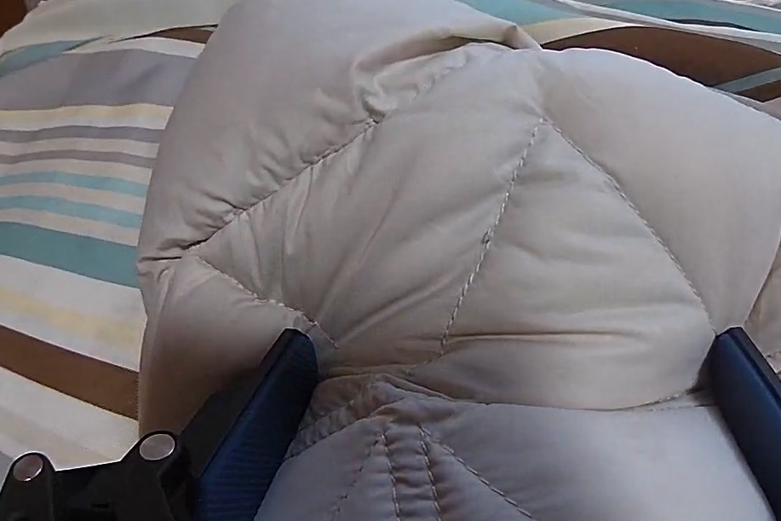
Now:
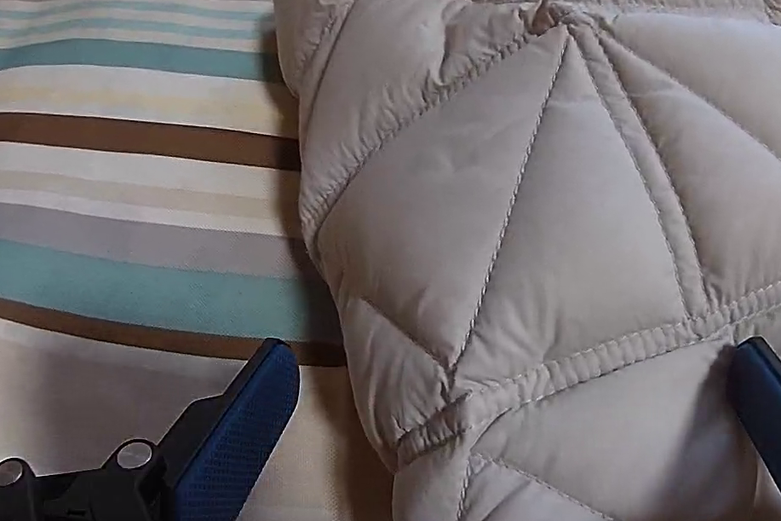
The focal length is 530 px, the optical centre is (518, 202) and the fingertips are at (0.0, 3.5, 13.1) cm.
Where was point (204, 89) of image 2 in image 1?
[109, 305]
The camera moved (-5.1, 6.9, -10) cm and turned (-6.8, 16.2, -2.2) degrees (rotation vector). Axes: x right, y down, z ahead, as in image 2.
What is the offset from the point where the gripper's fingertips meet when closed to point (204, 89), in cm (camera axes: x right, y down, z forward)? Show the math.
In image 1: (109, 305)
Lens distortion: too large to triangulate
Estimated depth ≈ 20.9 cm
Right of the camera ≈ -14.4 cm
Down from the camera ≈ -5.2 cm
Offset = (right, down, depth) − fingertips = (-14.4, -5.2, 20.9) − (0.0, 3.5, 13.1) = (-14.4, -8.7, 7.8) cm
Between the fingers? no
